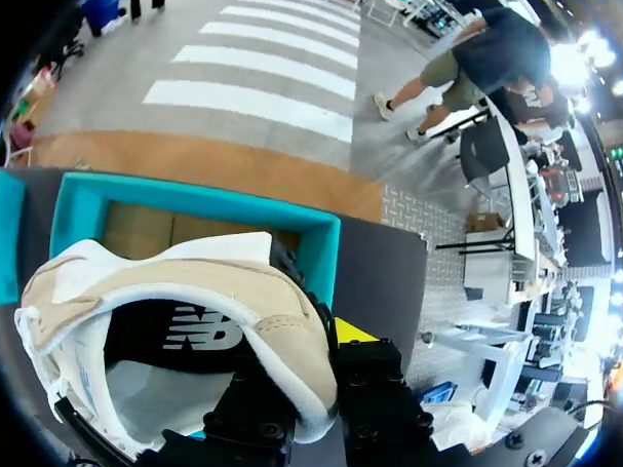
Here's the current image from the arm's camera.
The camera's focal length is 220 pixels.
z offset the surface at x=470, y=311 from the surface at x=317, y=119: 39 cm
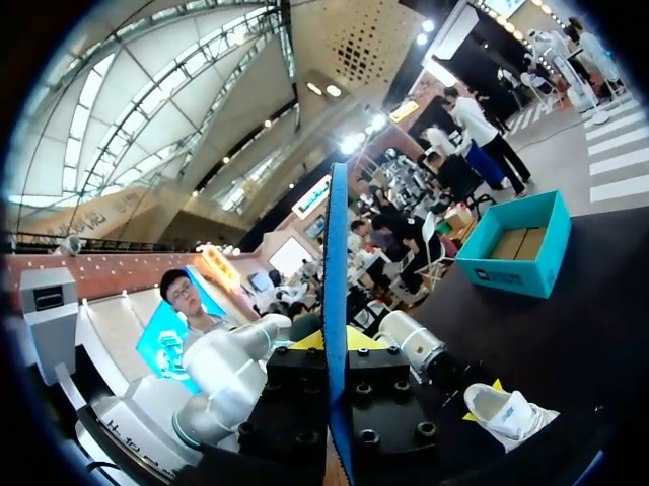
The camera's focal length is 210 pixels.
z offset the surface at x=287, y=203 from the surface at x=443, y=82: 272 cm
